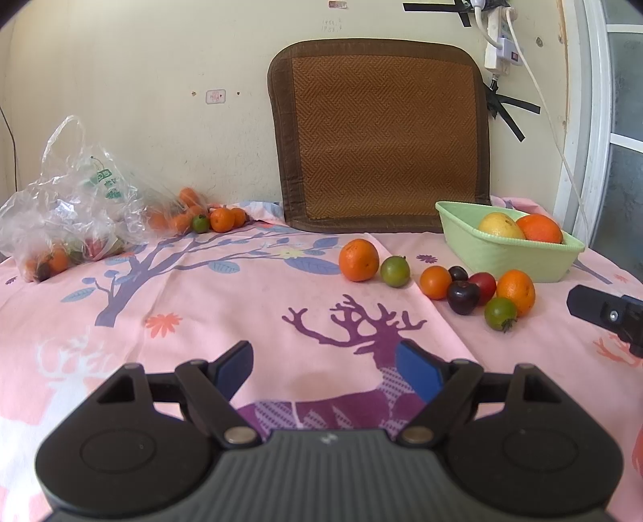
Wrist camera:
### How wide do my fingers need to spread to hold the green fruit?
Around 2.9 cm, I'd say.

### How far off is the pink printed cloth at (240, 304) from the brown woven mat at (382, 136)?
~37.2 cm

